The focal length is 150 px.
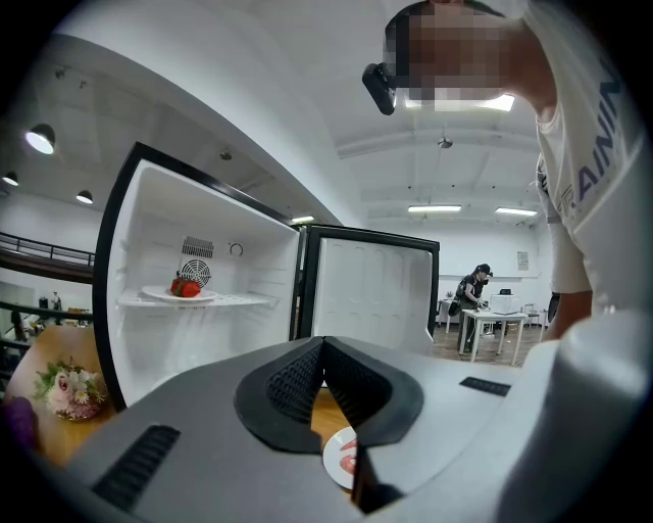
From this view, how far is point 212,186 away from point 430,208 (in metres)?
4.033

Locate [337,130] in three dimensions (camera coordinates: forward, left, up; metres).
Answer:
(2.176, -0.230, 2.279)

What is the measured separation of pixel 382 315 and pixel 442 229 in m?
5.105

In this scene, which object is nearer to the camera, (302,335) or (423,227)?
(302,335)

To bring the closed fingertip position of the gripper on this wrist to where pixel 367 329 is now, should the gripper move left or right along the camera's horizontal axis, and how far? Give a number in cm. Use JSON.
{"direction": "right", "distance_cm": 11.4}

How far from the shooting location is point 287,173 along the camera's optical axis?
4.876ft

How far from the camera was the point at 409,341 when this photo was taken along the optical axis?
0.391 metres

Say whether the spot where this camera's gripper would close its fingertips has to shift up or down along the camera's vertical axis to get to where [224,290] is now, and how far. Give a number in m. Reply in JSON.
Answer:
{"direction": "down", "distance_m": 0.037}

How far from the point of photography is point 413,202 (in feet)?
12.285

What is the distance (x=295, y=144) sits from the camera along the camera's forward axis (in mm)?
1539

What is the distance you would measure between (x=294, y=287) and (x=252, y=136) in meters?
1.390

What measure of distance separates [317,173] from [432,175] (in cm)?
264.2

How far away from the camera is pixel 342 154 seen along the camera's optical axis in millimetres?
2556

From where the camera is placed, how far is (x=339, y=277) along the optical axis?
16.06 inches

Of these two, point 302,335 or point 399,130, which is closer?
point 302,335

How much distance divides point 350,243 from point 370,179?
11.544 feet

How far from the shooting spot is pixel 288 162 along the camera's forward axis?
1.449 m

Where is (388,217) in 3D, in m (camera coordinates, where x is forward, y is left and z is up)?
(4.597, -2.048, 1.440)

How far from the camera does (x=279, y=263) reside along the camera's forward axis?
43.9cm

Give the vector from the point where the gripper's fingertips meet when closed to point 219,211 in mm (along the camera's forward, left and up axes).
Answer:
(169, 225, 159)

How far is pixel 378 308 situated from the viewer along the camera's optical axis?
0.405 m

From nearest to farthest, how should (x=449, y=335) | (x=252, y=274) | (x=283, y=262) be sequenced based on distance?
(x=283, y=262), (x=252, y=274), (x=449, y=335)

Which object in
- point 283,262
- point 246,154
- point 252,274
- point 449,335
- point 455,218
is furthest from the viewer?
point 455,218

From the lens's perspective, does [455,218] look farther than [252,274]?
Yes

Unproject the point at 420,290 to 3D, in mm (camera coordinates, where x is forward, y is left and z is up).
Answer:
(405, -284, -84)

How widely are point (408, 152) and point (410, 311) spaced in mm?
3209

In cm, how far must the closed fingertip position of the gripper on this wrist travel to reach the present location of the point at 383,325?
35.3
